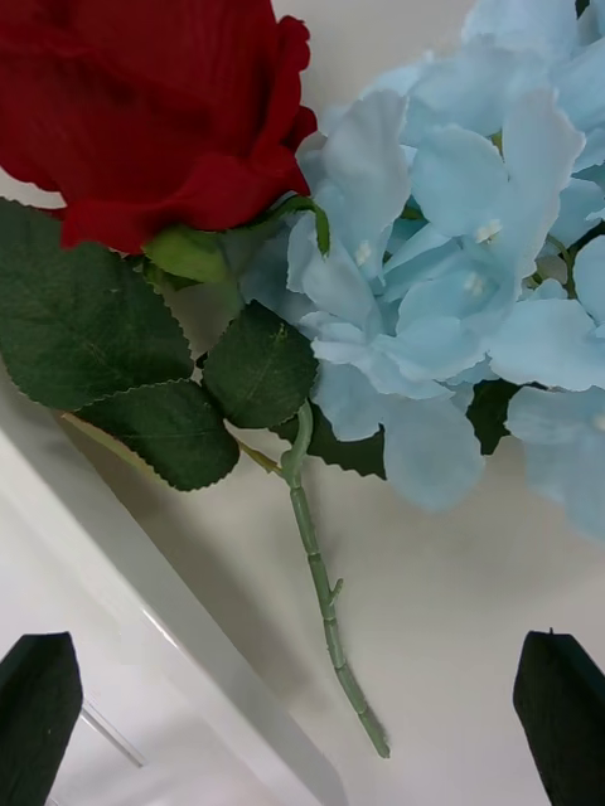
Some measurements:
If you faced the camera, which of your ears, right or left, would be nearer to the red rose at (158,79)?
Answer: right
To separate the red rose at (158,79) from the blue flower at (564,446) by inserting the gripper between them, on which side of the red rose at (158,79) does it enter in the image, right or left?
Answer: right
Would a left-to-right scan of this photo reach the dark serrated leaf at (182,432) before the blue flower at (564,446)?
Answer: yes
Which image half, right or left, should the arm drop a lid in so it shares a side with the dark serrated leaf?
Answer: left
